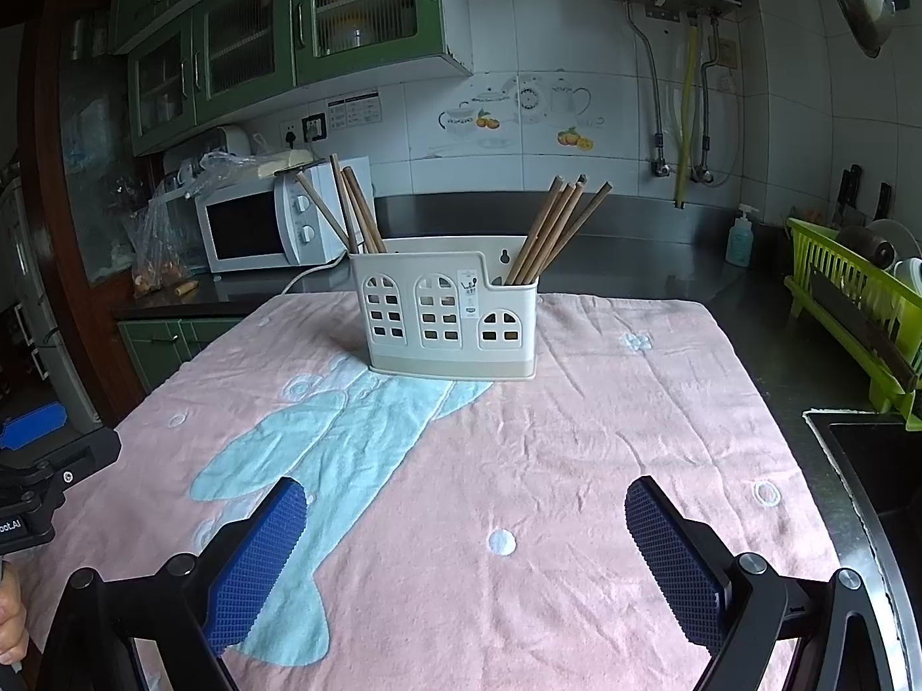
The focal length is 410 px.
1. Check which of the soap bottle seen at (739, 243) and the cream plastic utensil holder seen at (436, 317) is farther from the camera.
soap bottle
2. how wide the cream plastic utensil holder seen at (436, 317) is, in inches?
7.5
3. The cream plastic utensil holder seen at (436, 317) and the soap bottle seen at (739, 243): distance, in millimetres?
881
